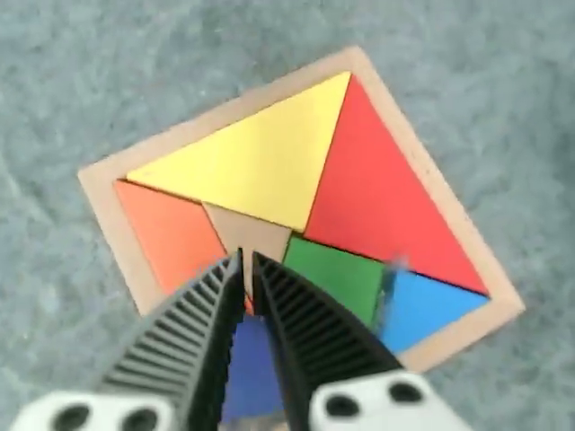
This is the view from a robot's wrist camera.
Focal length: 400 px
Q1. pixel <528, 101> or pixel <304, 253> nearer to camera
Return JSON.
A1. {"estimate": "pixel <304, 253>"}

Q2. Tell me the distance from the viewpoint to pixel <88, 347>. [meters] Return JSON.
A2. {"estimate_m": 0.144}

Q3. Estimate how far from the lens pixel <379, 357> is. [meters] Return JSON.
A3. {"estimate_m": 0.084}

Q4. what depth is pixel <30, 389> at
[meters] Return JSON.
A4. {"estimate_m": 0.140}

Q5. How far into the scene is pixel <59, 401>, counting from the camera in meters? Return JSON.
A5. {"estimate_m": 0.070}

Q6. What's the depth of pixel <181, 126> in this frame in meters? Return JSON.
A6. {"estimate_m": 0.158}

